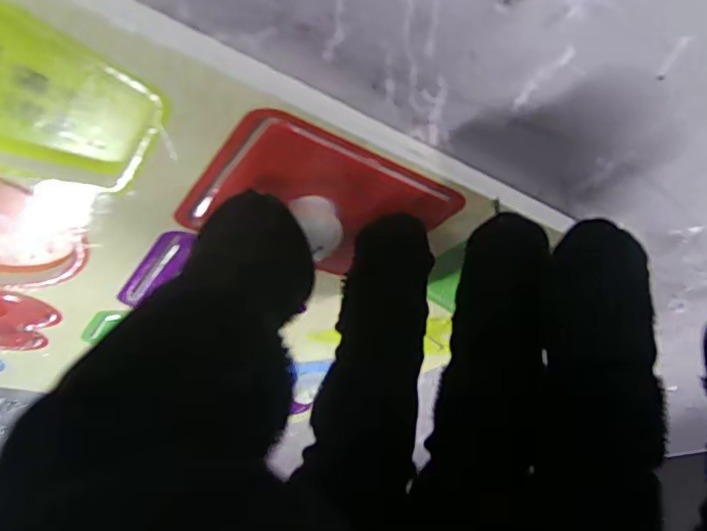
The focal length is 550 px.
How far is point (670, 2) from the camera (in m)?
0.084
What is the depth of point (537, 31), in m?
0.089
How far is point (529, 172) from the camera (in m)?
0.120
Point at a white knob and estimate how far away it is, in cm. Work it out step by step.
Location: (311, 208)
Endpoints: (306, 196), (334, 251)
Size in pixels = sqrt((334 - 306)^2 + (251 - 196)^2) = 62 px
Physical size: about 1.3 cm
Depth = focal length * physical size / size in pixels = 550 * 1.3 / 62 = 11.5 cm
